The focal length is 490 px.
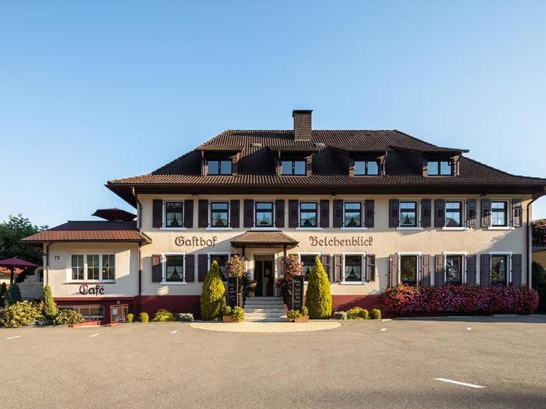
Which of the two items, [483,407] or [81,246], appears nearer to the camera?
[483,407]

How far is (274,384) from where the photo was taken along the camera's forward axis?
30.6 feet

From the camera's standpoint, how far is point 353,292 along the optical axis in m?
23.6

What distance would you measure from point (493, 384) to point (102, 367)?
828 centimetres

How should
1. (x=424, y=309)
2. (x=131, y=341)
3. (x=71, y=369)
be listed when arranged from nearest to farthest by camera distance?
(x=71, y=369) → (x=131, y=341) → (x=424, y=309)

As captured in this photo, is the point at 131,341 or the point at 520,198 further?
the point at 520,198

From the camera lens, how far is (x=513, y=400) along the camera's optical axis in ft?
25.7

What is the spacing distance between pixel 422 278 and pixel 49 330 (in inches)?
653

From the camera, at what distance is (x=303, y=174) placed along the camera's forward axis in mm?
24688

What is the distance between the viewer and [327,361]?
38.4 ft

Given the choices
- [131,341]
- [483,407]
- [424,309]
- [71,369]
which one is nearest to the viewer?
[483,407]

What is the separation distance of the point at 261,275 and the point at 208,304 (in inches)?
139

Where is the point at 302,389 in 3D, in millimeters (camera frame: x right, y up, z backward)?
(544, -3360, -8961)

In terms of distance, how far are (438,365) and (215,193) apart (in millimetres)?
14956

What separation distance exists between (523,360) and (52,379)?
34.4 ft

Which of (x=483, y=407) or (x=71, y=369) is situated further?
(x=71, y=369)

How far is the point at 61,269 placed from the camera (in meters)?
22.9

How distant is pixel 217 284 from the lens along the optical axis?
22030mm

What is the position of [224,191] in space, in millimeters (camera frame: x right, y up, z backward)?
(-2317, 618, -23764)

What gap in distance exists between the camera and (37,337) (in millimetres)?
16980

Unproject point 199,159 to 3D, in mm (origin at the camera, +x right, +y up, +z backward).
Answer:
(-3810, 2347, -25482)

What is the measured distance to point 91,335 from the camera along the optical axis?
57.4ft

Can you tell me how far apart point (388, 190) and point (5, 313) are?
58.9 ft
